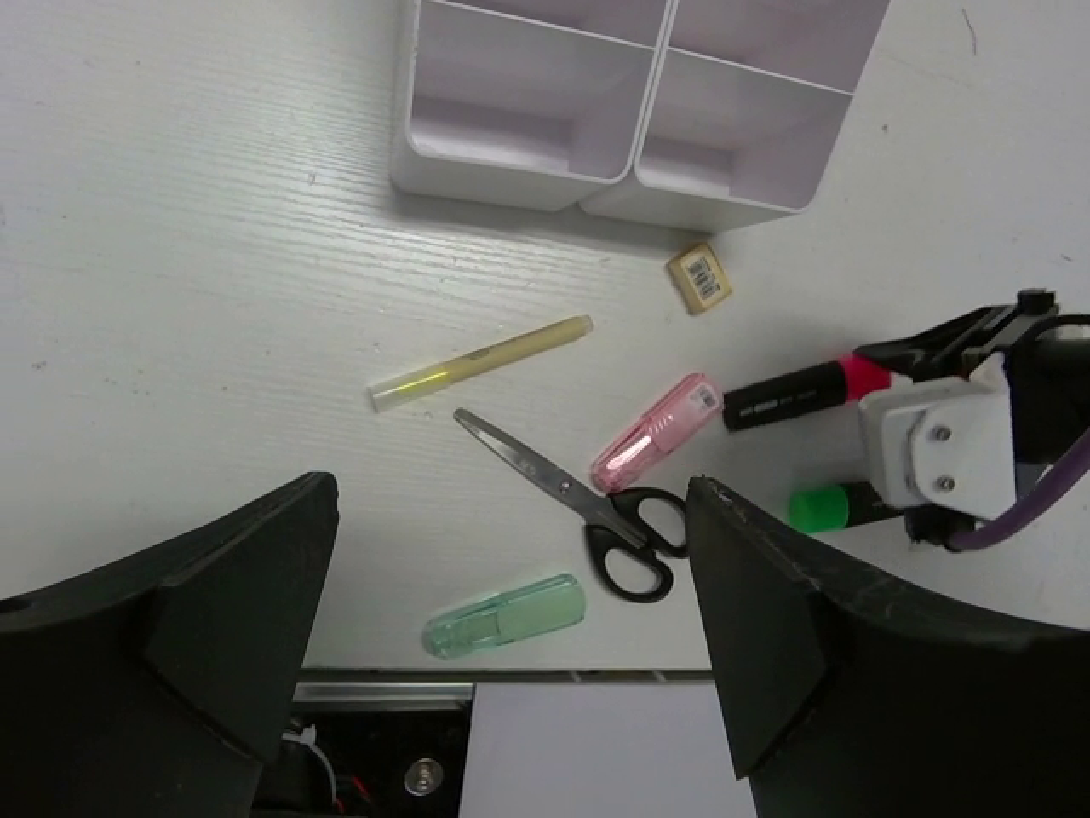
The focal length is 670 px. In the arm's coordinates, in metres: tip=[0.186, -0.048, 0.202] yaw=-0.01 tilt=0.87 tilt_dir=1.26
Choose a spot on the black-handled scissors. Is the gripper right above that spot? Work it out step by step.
Black-handled scissors: pixel (571, 503)
Going straight down, the gripper lands at: (394, 422)
Offset right in the image ≈ 0.093 m
Offset up in the image ≈ -0.045 m
Image right, in the arm's axes = (cos(yaw), sin(yaw)) = (cos(-0.01), sin(-0.01)) = (1.000, -0.010)
Image up, in the arm's axes = (-sin(yaw), cos(yaw)) = (0.010, 1.000)
Move = offset right × image right + offset up × image up = 0.093 × (1.000, -0.010) + (-0.045) × (0.010, 1.000) = (0.093, -0.046) m
Goal = tip + move = (0.186, -0.048) + (0.093, -0.046) = (0.279, -0.094) m
Length of the move = √(0.093² + (-0.046)²) = 0.104 m
Lined up (within 0.02 m)? 0.104 ≥ 0.02, so no
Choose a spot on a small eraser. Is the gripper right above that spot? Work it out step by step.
Small eraser: pixel (700, 276)
Going straight down, the gripper lands at: (394, 422)
Offset right in the image ≈ 0.162 m
Offset up in the image ≈ 0.078 m
Image right, in the arm's axes = (cos(yaw), sin(yaw)) = (cos(-0.01), sin(-0.01)) = (1.000, -0.010)
Image up, in the arm's axes = (-sin(yaw), cos(yaw)) = (0.010, 1.000)
Move = offset right × image right + offset up × image up = 0.162 × (1.000, -0.010) + 0.078 × (0.010, 1.000) = (0.163, 0.076) m
Goal = tip + move = (0.186, -0.048) + (0.163, 0.076) = (0.349, 0.028) m
Length of the move = √(0.163² + 0.076²) = 0.180 m
Lined up (within 0.02 m)? 0.180 ≥ 0.02, so no
